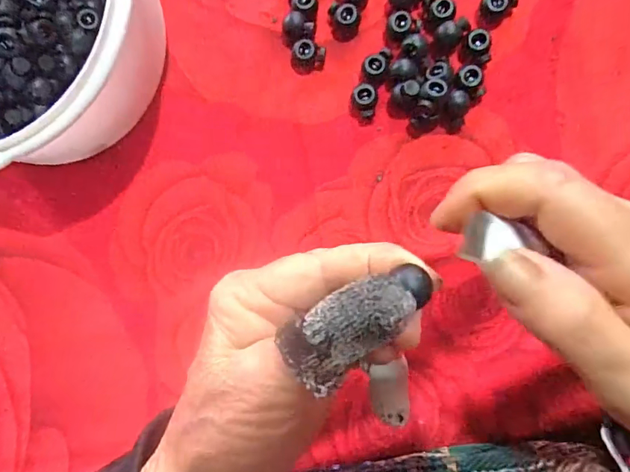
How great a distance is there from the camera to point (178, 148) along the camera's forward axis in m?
0.28

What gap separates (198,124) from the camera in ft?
0.92

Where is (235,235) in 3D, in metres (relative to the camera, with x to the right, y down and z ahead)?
(-0.049, 0.000, 0.278)

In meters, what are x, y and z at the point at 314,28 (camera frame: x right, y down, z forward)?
(0.000, -0.123, 0.269)

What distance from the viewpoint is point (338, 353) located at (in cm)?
15.2

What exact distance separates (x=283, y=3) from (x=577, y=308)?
0.759 feet

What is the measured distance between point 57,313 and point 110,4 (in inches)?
7.55

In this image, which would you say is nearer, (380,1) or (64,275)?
(380,1)

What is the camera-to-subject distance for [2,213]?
11.63 inches

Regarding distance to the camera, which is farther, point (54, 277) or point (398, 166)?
point (54, 277)

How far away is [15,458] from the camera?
0.939ft

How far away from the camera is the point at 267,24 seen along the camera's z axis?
273 millimetres

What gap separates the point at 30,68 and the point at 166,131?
0.08m

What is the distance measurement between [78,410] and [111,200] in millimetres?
135

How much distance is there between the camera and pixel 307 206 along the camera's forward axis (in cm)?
27.2

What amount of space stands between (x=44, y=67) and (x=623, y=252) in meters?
0.29

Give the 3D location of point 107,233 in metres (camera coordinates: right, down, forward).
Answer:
(-0.134, -0.002, 0.291)

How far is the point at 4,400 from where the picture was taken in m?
0.29

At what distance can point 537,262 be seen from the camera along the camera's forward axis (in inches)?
5.39
